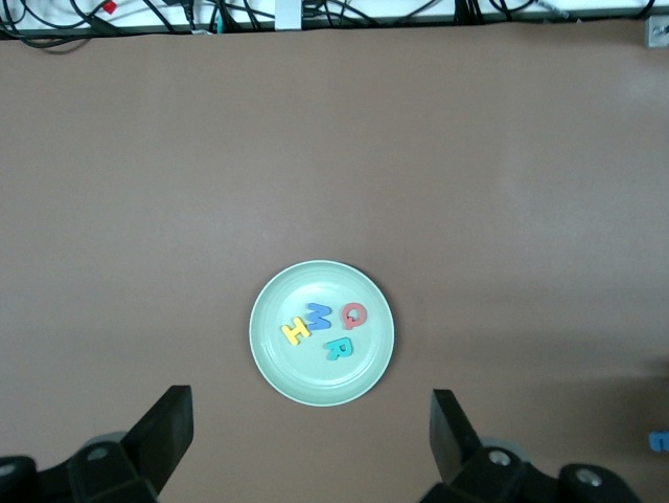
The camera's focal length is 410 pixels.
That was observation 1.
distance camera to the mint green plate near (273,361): 57cm
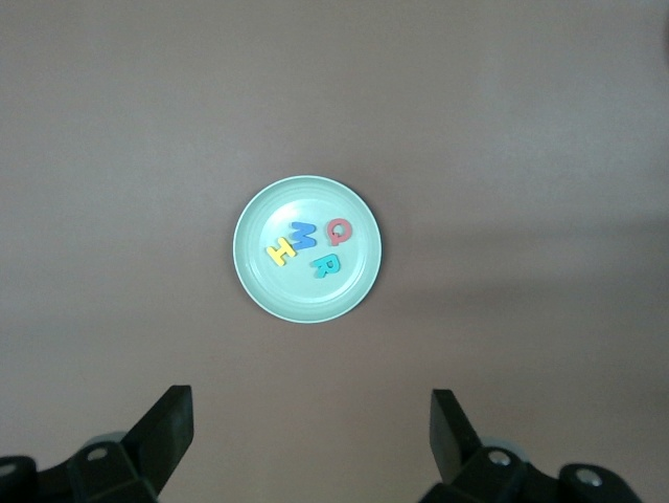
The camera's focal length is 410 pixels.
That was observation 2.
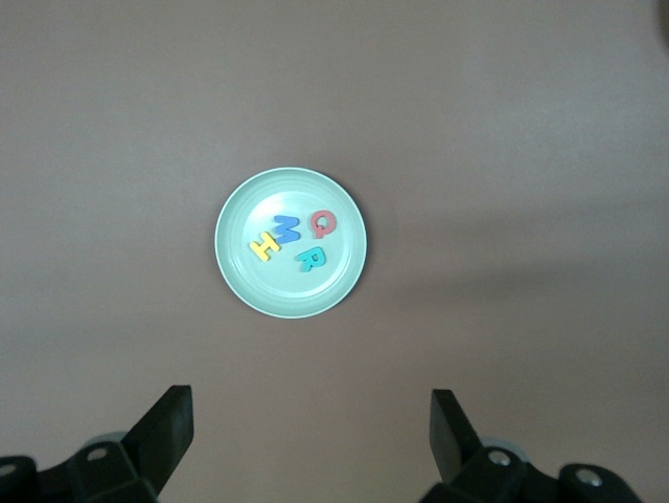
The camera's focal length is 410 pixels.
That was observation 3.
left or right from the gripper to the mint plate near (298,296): left
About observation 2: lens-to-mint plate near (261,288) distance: 56cm
